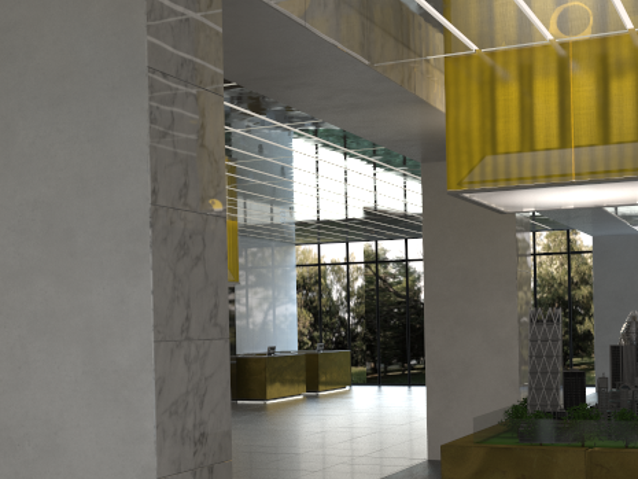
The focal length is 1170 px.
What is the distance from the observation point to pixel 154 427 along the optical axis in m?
8.39

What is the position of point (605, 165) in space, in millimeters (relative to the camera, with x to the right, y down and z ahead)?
(3380, -861, 15295)

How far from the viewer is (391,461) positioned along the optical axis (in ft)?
70.1

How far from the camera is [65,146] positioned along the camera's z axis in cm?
878

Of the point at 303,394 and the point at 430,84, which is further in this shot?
the point at 303,394

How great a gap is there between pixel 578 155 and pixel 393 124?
3.19m

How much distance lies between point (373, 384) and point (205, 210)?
130 feet

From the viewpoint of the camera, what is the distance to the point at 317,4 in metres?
12.2

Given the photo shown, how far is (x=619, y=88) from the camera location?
50.2 feet

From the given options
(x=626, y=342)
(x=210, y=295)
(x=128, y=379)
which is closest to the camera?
(x=128, y=379)

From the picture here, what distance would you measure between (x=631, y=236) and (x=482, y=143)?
2835 centimetres

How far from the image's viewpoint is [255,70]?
44.6 feet

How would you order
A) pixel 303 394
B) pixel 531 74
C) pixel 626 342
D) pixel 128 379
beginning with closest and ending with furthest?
pixel 128 379 < pixel 531 74 < pixel 626 342 < pixel 303 394

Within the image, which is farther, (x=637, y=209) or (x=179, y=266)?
(x=637, y=209)

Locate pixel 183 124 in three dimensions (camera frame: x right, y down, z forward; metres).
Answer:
(-1.05, -0.89, 9.09)

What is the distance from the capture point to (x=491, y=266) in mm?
21623

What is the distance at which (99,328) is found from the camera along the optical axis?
8.59 metres

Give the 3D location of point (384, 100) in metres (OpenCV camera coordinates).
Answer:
(0.80, -1.78, 15.88)

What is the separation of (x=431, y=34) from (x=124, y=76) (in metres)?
6.79

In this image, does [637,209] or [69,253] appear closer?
[69,253]

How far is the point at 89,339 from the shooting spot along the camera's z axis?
8.61 m

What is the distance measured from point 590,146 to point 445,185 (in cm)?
670

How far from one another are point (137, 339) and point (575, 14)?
778cm
